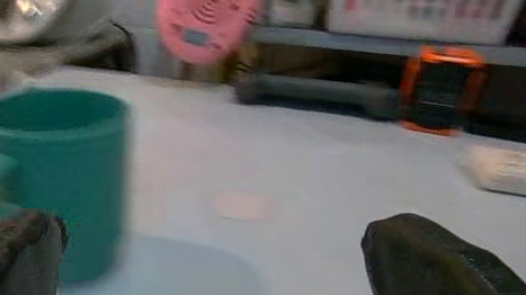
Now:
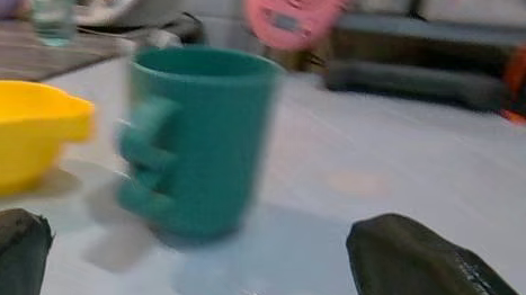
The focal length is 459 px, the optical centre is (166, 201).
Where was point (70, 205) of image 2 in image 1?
out of view
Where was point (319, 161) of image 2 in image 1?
[213, 184]
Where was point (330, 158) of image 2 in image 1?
[225, 179]
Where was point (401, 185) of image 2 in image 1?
[288, 205]
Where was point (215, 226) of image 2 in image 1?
[82, 271]
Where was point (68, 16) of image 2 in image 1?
out of view
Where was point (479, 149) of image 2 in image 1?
[370, 160]
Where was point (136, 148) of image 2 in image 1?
out of view
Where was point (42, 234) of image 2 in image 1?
on the gripper
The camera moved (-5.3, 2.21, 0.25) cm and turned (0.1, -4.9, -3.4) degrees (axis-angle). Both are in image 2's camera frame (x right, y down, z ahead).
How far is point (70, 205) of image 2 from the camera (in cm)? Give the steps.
In image 1: out of view, so can't triangulate
Depth ≈ 29.0 cm
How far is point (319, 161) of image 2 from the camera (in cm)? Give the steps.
In image 1: (213, 184)
Lens distortion: small
With the camera's turn undone = (213, 184) rotated by (-0.1, 4.9, 3.4) degrees = (254, 189)
Shift in x = 254 − 319 = -65 px
Pixels from centre = 254 − 166 = 88 px
Depth = (focal length × move right − pixels from centre × move ahead) / shift = (459 × (-5.3) − 88 × 0.25) / (-65) = (-2432.7 − 22) / (-65) = -2454.7 / (-65) = 37.8 cm
